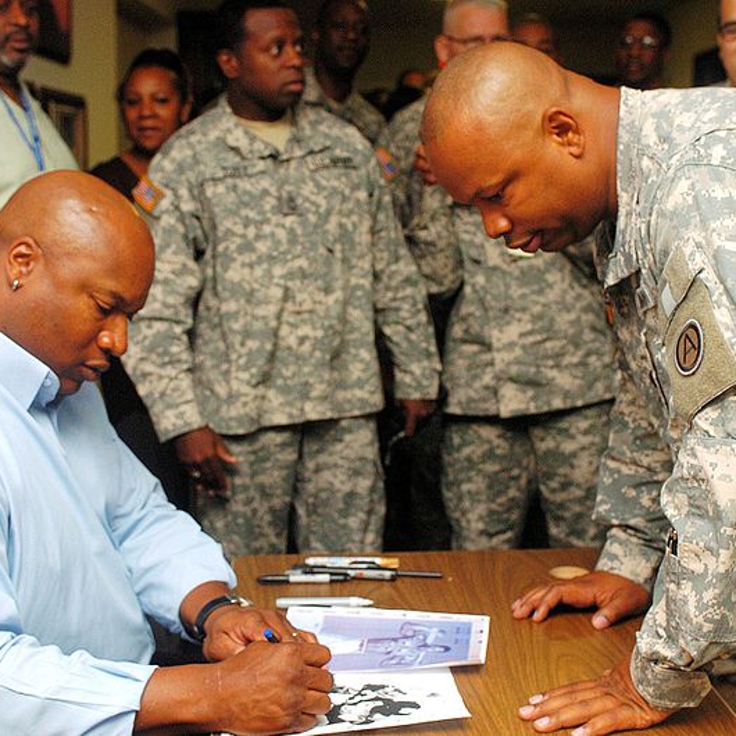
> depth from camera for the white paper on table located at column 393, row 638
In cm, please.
192 centimetres
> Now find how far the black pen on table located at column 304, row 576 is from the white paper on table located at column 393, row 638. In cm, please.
22 centimetres
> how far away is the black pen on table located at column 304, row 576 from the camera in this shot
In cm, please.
211 centimetres
